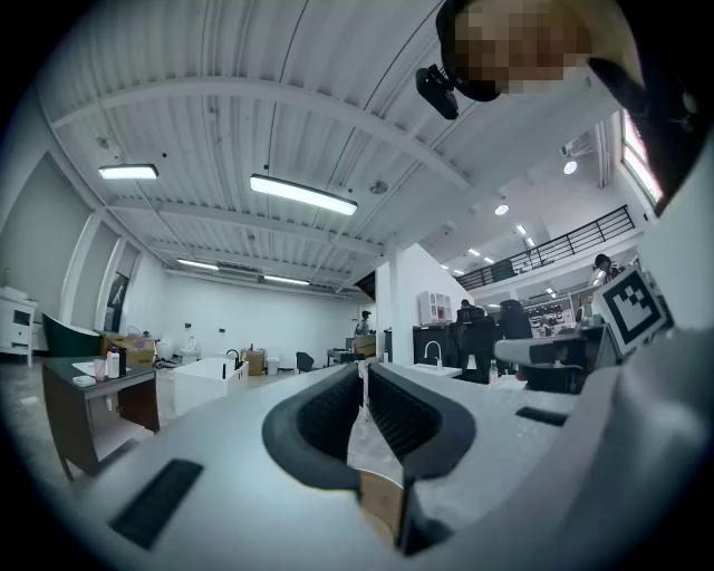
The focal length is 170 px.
<question>I'd like to know how much farther pixel (290,367) is than pixel (409,358) from where the camera is. Tell me briefly.</question>
<answer>In this image, pixel (290,367) is behind pixel (409,358) by roughly 2.02 m.</answer>
<question>I'd like to know how much farther pixel (374,287) is than pixel (378,207) from where the camera is. Tell me briefly.</question>
<answer>In this image, pixel (374,287) is behind pixel (378,207) by roughly 2.19 m.</answer>
<question>I'd like to know how much farther pixel (219,264) is than pixel (339,192) from where the camera is. Tell me briefly.</question>
<answer>In this image, pixel (219,264) is behind pixel (339,192) by roughly 1.63 m.</answer>
